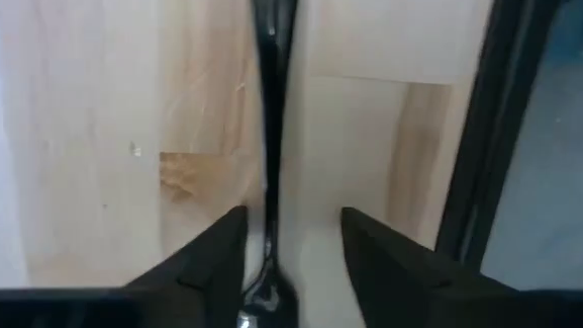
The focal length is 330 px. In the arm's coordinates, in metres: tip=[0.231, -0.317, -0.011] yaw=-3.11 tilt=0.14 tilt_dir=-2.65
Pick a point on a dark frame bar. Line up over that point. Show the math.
Dark frame bar: at (484, 130)
Spot straight below the gripper: (294, 220)
Gap right in the picture ≈ 0.057 m
Gap up in the picture ≈ 0.030 m
Picture right, in the arm's axes = (cos(yaw), sin(yaw)) = (cos(-3.11), sin(-3.11)) = (-1.000, -0.032)
Picture up, in the arm's axes = (-sin(yaw), cos(yaw)) = (0.032, -1.000)
Move = gap right × picture right + gap up × picture up = 0.057 × (-1.000, -0.032) + 0.030 × (0.032, -1.000) = (-0.056, -0.032) m
Goal = tip + move = (0.231, -0.317) + (-0.056, -0.032) = (0.175, -0.349) m
Distance to move = √((-0.056)² + (-0.032)²) = 0.064 m
Lined up already (within 0.02 m)? 0.064 ≥ 0.02, so no
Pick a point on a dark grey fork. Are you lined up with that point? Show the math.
Dark grey fork: at (270, 130)
Spot straight below the gripper: (294, 220)
Gap right in the picture ≈ -0.009 m
Gap up in the picture ≈ 0.032 m
Picture right, in the arm's axes = (cos(yaw), sin(yaw)) = (cos(-3.11), sin(-3.11)) = (-1.000, -0.032)
Picture up, in the arm's axes = (-sin(yaw), cos(yaw)) = (0.032, -1.000)
Move = gap right × picture right + gap up × picture up = -0.009 × (-1.000, -0.032) + 0.032 × (0.032, -1.000) = (0.010, -0.032) m
Goal = tip + move = (0.231, -0.317) + (0.010, -0.032) = (0.241, -0.349) m
Distance to move = √(0.010² + (-0.032)²) = 0.034 m
Lined up (within 0.02 m)? 0.034 ≥ 0.02, so no
